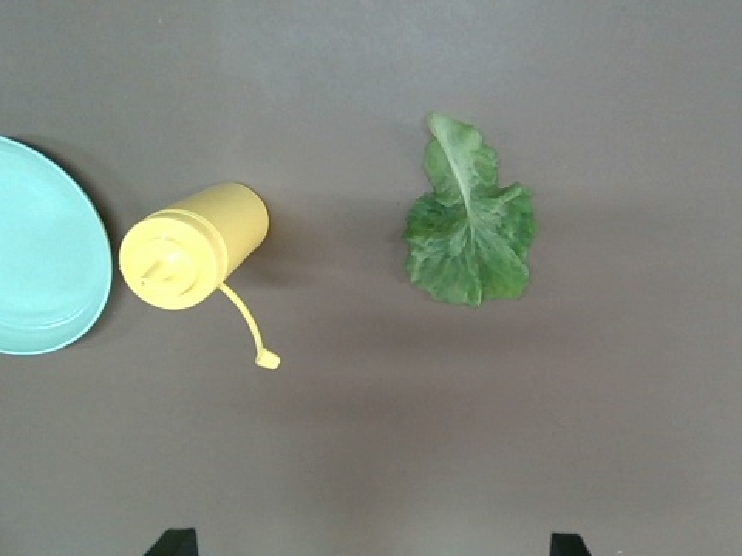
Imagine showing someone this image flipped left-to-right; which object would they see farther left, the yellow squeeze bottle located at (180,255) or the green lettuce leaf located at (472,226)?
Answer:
the green lettuce leaf
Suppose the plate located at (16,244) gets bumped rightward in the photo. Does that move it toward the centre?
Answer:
yes
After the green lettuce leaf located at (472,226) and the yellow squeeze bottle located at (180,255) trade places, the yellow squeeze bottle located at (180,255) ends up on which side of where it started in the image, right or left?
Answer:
right
